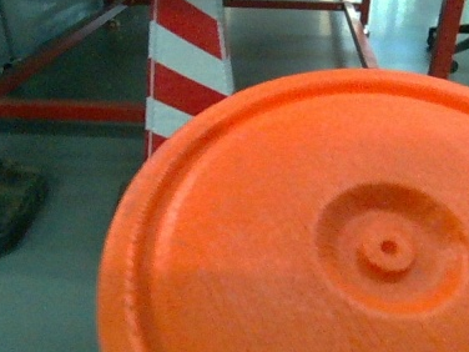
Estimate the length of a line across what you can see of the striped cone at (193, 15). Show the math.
Actual size ≈ 11.7 cm
Edge pixels: (151, 15), (221, 15)
Size in the image = 221 - 151 = 70 px
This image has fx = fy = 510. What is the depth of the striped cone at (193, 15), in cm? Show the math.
Distance = focal length · actual size / size in the image = 510 · 11.7 / 70 = 85.2 cm
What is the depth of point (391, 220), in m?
0.082
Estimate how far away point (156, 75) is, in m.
0.888
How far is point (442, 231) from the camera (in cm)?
8.1
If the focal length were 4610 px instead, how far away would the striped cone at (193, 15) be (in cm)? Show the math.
Distance = focal length · actual size / size in the image = 4610 · 11.7 / 70 = 770.5 cm
